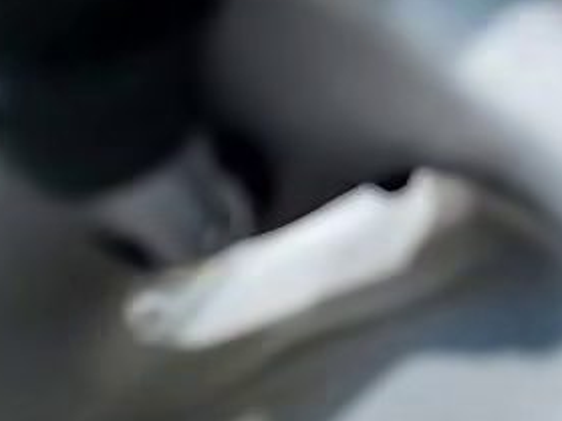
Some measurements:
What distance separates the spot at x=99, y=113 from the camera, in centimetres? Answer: Roughly 7.9 cm from the viewpoint.
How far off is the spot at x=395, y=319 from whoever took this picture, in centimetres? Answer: Depth: 13.4 cm.
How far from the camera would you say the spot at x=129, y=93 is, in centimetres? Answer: The camera is 7.8 cm from the spot at x=129, y=93.
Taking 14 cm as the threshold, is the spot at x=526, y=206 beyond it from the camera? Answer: no
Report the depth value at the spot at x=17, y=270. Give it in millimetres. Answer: 150 mm, roughly.
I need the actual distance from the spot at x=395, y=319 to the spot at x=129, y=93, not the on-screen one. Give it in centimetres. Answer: approx 7.9 cm
